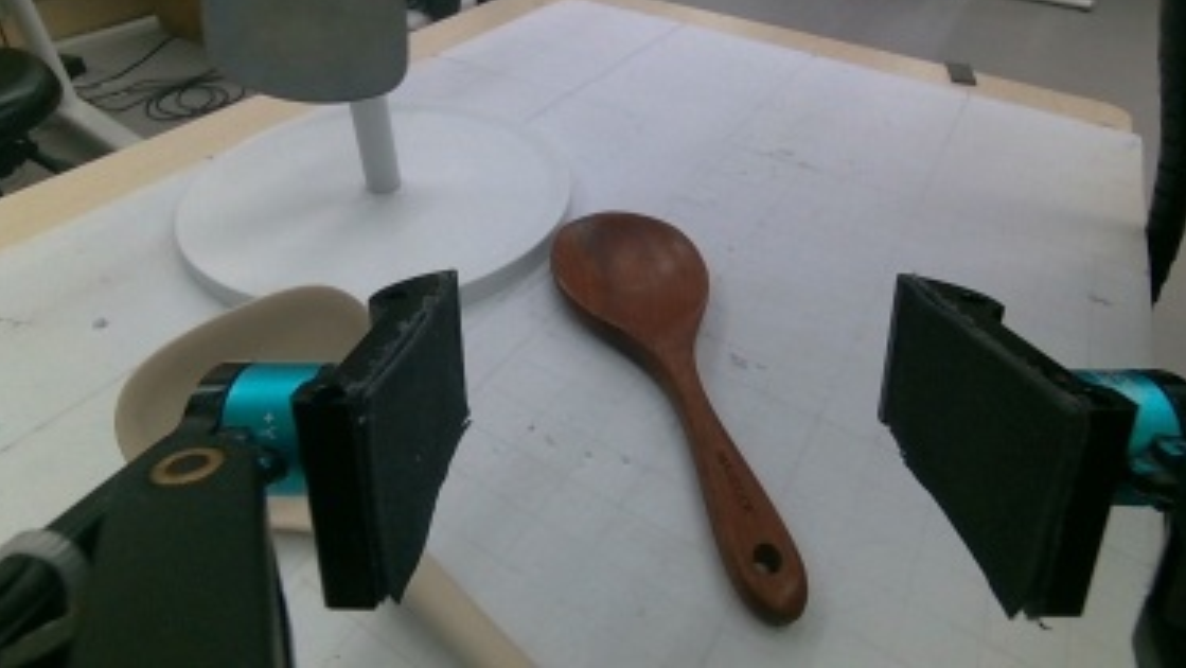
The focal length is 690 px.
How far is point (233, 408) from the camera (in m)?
0.078
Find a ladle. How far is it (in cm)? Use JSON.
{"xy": [627, 265], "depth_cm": 33.8}
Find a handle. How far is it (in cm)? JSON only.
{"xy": [758, 551], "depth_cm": 22.4}
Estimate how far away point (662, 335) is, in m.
0.294
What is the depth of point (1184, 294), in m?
1.442
